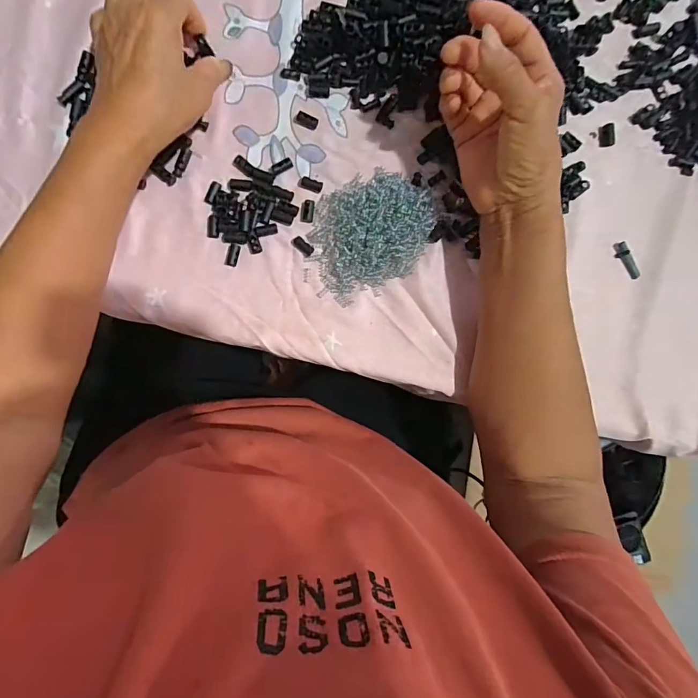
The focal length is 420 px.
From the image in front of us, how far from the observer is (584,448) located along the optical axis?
1.030 ft

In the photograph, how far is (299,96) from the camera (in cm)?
37.1

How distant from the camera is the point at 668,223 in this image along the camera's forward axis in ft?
1.222

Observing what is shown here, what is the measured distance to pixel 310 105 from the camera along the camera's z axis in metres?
0.371

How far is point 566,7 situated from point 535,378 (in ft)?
1.107

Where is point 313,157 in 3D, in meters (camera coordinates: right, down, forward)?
(-0.032, -0.170, 0.371)

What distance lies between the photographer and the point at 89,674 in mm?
161

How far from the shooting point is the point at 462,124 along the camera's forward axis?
1.062ft

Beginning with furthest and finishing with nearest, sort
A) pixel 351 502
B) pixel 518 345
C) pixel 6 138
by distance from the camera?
pixel 6 138, pixel 518 345, pixel 351 502

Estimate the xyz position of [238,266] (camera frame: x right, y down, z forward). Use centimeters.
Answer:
(-9.7, -7.3, 36.8)

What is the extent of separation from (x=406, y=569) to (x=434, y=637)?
0.122ft

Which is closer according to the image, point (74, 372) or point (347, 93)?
point (74, 372)

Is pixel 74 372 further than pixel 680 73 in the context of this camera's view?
No

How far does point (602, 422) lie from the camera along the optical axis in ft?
1.240

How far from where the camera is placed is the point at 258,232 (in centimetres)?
36.6

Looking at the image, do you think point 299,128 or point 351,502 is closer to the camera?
point 351,502

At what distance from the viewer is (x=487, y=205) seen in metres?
0.316

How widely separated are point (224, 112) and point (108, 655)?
1.267ft

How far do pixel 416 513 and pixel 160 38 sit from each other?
14.86 inches

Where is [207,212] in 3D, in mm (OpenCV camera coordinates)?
(-123, -119, 365)

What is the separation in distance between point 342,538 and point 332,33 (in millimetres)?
401

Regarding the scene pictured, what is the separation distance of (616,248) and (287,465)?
0.345m

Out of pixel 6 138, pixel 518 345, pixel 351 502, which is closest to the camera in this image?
pixel 351 502
